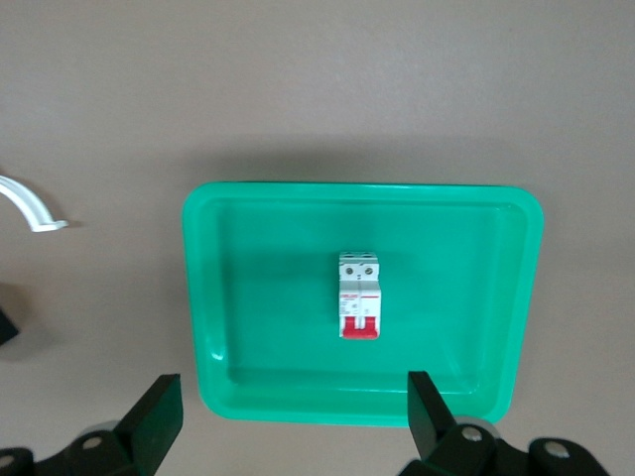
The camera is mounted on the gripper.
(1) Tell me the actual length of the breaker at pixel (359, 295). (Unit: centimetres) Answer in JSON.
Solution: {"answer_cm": 7.5}
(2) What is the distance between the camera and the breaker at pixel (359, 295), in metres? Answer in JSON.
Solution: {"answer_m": 0.331}
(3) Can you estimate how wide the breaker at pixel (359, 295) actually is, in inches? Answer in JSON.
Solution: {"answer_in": 1.4}
